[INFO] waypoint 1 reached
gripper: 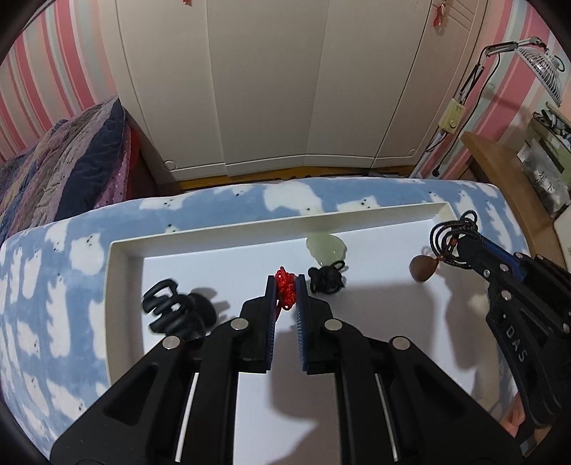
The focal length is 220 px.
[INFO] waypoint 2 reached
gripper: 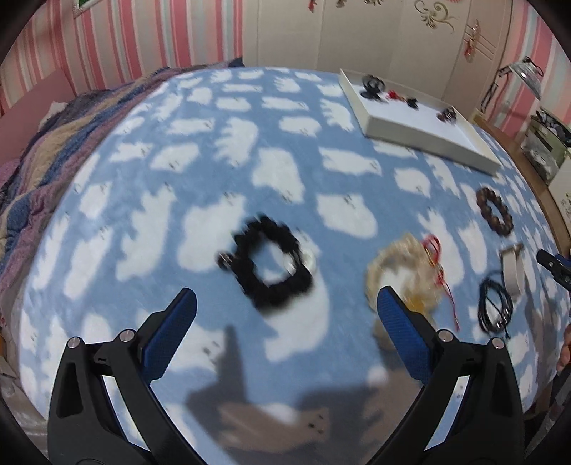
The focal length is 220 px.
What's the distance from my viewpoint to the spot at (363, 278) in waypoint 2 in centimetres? 16.9
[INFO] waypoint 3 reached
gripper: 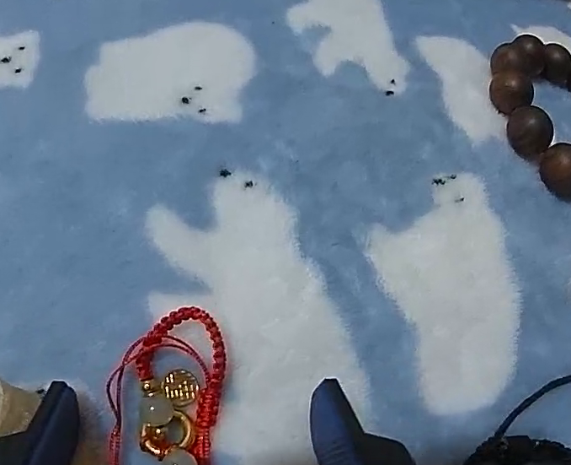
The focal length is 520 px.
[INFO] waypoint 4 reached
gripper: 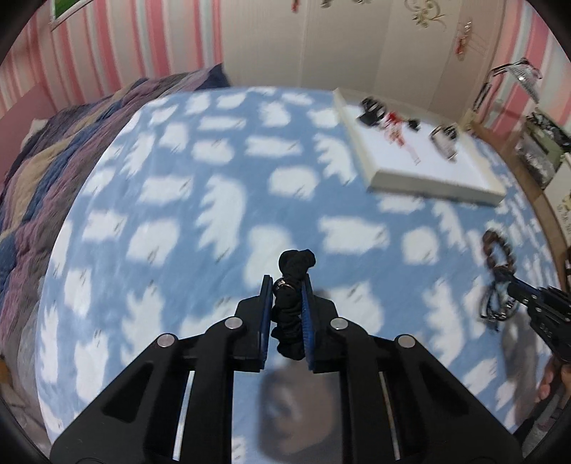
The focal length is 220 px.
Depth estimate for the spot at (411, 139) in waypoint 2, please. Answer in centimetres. 27.4
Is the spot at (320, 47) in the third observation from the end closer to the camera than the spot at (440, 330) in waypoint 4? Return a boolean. False
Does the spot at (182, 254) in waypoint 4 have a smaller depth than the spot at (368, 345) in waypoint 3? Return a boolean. False
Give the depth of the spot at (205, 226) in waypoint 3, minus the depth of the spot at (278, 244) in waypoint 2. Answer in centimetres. -3.2
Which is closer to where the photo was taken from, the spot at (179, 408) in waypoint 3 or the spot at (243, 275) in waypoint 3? spot at (179, 408) in waypoint 3
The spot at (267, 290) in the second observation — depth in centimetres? 14.0
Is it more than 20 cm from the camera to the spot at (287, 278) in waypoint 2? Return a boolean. False
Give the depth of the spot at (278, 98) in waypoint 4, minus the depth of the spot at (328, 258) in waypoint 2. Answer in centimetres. 19.9
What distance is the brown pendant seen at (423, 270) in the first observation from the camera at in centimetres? 17.2
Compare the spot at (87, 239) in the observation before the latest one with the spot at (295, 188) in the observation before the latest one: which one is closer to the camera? spot at (87, 239) in the observation before the latest one
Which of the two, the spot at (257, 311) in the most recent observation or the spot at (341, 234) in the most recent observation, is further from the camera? spot at (341, 234) in the most recent observation
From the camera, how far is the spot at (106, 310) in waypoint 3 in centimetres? 12.8
